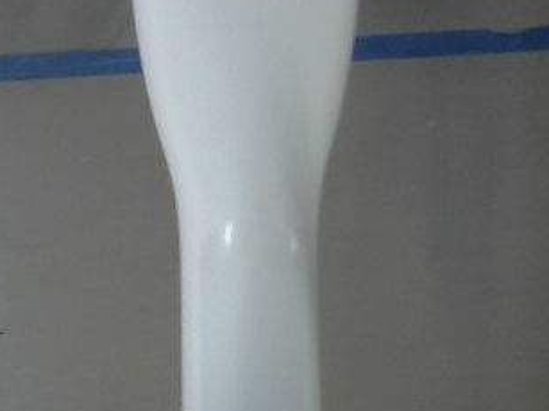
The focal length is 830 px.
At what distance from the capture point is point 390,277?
37.2cm

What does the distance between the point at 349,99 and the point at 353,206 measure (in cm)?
4.5

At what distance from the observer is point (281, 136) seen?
0.136m

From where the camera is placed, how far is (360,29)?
346 mm

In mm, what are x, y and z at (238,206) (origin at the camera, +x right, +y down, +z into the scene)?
(-6, 0, 134)

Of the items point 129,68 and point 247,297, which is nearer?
point 247,297

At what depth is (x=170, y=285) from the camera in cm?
35.1

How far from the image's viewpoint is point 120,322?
35.0 centimetres

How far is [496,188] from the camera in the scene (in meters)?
0.373

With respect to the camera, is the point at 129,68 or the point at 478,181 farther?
the point at 478,181

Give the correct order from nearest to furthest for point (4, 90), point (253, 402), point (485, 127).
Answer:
1. point (253, 402)
2. point (4, 90)
3. point (485, 127)

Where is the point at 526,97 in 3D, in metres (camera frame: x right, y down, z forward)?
(0.105, -0.045, 0.367)

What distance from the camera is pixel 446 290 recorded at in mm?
379

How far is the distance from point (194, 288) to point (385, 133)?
23.3 cm

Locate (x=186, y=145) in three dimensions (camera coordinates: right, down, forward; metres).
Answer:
(-0.015, -0.010, 0.138)

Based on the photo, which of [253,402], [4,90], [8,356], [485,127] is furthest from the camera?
[485,127]

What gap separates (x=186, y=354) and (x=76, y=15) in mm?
217

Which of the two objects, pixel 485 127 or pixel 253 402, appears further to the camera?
pixel 485 127

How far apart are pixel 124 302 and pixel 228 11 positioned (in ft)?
0.763

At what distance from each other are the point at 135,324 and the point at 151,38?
22.8cm

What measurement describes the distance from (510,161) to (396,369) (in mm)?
104

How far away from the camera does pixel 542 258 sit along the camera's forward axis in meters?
0.385

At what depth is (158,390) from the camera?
0.360 metres
